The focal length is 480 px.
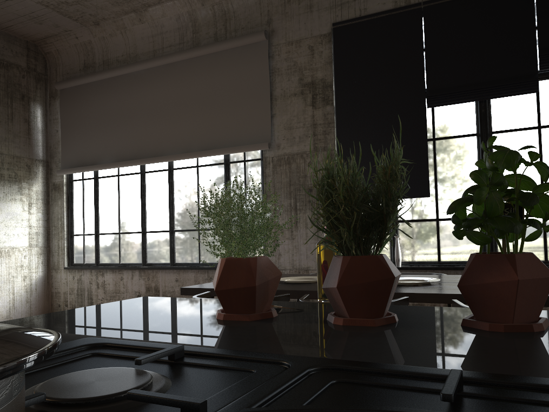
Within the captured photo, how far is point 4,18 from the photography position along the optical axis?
26.9 ft

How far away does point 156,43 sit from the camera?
324 inches

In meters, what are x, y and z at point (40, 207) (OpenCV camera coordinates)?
(-4.43, 0.02, 9.05)

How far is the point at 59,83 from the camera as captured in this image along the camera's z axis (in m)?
9.03

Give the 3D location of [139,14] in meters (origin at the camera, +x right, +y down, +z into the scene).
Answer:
(-2.27, -3.21, 8.13)

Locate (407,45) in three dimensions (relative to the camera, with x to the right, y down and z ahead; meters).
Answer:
(1.74, -2.10, 6.34)

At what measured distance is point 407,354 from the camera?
603 mm

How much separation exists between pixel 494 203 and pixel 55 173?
9616 millimetres

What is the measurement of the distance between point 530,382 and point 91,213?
30.1 feet

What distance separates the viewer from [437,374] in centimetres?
49

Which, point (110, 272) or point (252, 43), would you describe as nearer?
point (252, 43)

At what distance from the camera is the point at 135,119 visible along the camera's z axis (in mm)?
8322

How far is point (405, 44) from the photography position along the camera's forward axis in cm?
635

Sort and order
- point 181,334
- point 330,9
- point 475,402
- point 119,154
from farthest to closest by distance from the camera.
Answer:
point 119,154 > point 330,9 > point 181,334 > point 475,402

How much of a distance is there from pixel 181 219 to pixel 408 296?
5.29 m

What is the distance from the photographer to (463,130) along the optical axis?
6.06 metres

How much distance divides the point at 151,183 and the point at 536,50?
5966 millimetres

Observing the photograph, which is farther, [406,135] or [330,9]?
[330,9]

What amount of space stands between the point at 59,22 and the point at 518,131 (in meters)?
7.50

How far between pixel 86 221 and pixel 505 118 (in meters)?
7.13

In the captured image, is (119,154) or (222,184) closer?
(222,184)

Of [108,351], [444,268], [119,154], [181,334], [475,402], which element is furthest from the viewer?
[119,154]

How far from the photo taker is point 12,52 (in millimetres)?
8772
